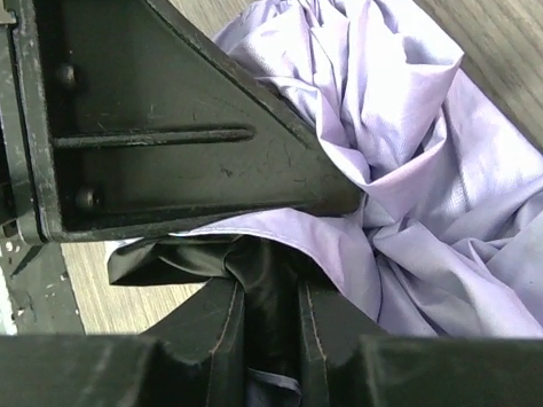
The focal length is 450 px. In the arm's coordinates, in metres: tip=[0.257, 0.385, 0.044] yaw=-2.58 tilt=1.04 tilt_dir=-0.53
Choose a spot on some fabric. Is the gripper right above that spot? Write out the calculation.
Fabric: pixel (471, 240)
Spot straight below the gripper: (275, 259)
Offset right in the image ≈ 0.056 m
Offset up in the image ≈ 0.008 m
Image right, in the arm's axes = (cos(yaw), sin(yaw)) = (cos(-2.58), sin(-2.58)) = (-0.846, -0.533)
Image up, in the arm's axes = (-sin(yaw), cos(yaw)) = (0.533, -0.846)
Move = offset right × image right + offset up × image up = 0.056 × (-0.846, -0.533) + 0.008 × (0.533, -0.846) = (-0.043, -0.037) m
Target = tip + move = (0.257, 0.385) + (-0.043, -0.037) = (0.214, 0.348) m
Distance to move = √((-0.043)² + (-0.037)²) = 0.057 m
Lined up (within 0.02 m)? 0.057 ≥ 0.02, so no
